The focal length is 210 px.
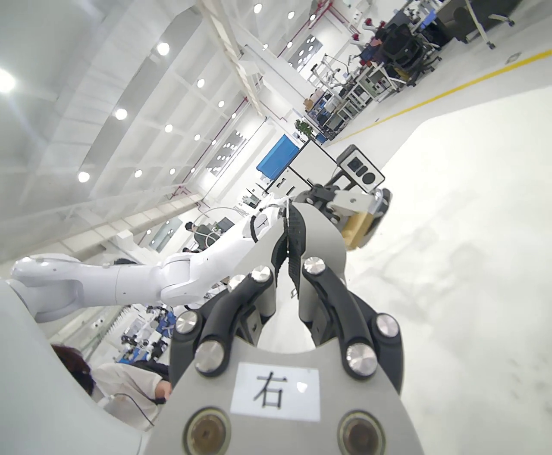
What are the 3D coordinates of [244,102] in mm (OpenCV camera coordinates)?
(-1184, -3330, 6030)

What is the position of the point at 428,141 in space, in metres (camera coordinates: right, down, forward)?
(0.343, -0.173, 0.489)

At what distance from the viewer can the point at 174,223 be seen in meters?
5.768

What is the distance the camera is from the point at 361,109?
5.608 m

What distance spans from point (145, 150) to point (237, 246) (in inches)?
200.38

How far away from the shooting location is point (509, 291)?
0.183 meters

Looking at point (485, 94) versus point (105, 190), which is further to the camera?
point (105, 190)

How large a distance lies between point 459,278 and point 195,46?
500.5 cm

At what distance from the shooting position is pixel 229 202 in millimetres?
5991

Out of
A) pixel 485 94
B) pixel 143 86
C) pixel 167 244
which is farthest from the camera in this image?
pixel 167 244

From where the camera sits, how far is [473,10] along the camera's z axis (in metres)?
2.066

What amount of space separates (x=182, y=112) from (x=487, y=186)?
18.077 feet

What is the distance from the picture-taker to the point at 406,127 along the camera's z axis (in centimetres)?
276.4

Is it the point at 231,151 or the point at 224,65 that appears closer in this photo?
the point at 224,65

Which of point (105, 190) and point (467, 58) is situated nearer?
point (467, 58)

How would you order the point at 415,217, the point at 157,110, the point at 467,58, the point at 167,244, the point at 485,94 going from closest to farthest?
the point at 415,217 < the point at 485,94 < the point at 467,58 < the point at 157,110 < the point at 167,244

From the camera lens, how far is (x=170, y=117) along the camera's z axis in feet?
14.167

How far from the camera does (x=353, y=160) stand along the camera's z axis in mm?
285

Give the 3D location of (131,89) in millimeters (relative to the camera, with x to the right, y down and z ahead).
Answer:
(-2439, -1971, 3040)

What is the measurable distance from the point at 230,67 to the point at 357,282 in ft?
19.617

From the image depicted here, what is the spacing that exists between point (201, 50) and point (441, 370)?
17.111 ft

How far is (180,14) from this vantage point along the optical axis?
2.858 m

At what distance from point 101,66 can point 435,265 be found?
3879 millimetres
